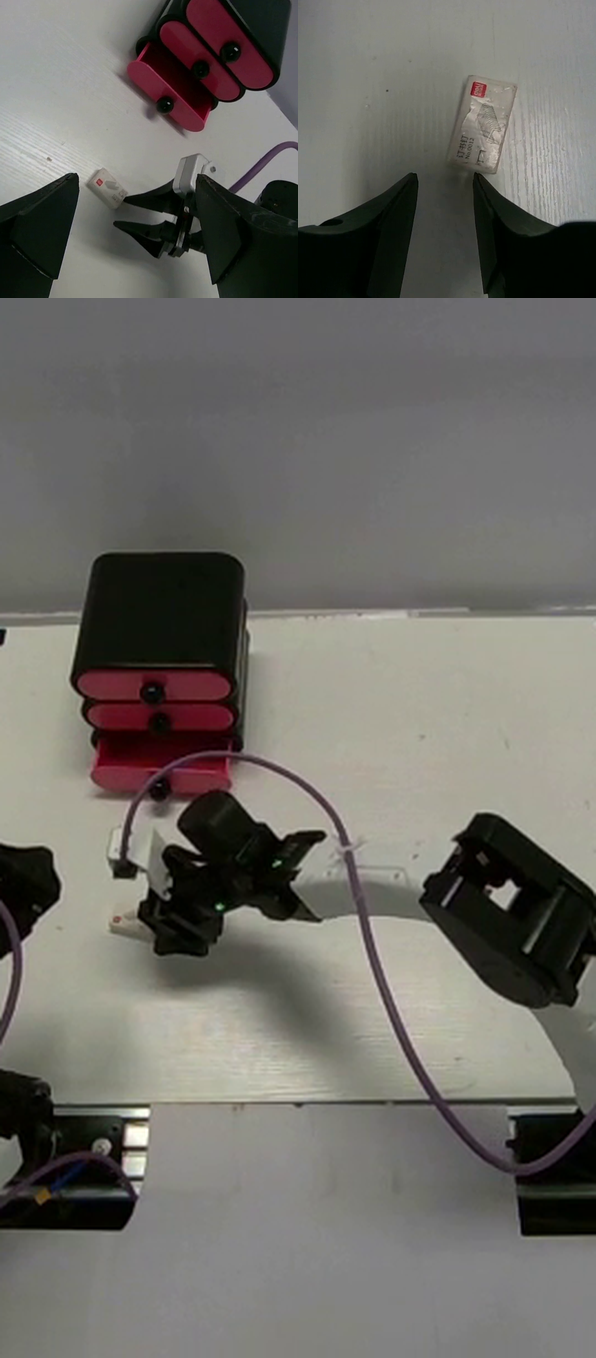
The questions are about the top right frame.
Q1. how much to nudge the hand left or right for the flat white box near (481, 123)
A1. right 2.2 cm

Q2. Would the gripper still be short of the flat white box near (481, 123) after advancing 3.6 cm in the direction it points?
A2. no

